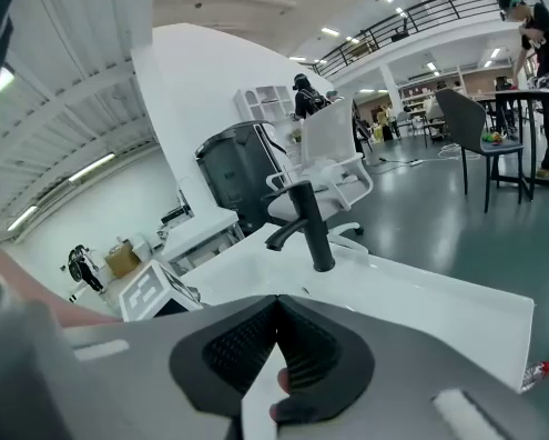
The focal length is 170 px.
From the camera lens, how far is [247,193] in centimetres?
129.6

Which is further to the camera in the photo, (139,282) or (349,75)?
(349,75)

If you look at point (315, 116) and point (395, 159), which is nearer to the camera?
point (315, 116)

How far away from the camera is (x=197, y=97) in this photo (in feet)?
6.403

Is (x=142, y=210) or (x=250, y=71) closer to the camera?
(x=250, y=71)

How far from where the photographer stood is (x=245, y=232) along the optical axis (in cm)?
145.9

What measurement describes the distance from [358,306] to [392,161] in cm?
300.8

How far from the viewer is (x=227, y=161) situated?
1.228m

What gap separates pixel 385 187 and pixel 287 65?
125.16 inches

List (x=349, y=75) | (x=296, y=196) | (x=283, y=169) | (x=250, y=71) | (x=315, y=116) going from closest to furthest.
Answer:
(x=296, y=196) → (x=315, y=116) → (x=283, y=169) → (x=250, y=71) → (x=349, y=75)

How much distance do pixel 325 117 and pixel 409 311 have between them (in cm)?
102.8

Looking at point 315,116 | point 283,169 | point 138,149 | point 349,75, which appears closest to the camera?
point 315,116

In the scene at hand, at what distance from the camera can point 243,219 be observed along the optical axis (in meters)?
1.420

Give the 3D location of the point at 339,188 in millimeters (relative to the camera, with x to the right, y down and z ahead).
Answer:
(326, -156, 789)

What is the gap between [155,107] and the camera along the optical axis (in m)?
1.160

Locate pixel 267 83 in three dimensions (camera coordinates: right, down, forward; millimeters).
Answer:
(-135, -2461, 2508)

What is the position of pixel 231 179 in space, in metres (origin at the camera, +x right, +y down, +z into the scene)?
(-0.344, -0.319, 1.281)

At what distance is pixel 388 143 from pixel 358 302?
5146 millimetres

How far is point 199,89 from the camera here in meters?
1.934

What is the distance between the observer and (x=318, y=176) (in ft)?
2.847

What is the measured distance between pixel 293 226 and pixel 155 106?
177.2 centimetres

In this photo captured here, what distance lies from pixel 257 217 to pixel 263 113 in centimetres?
192.0

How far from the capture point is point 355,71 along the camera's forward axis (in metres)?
3.665
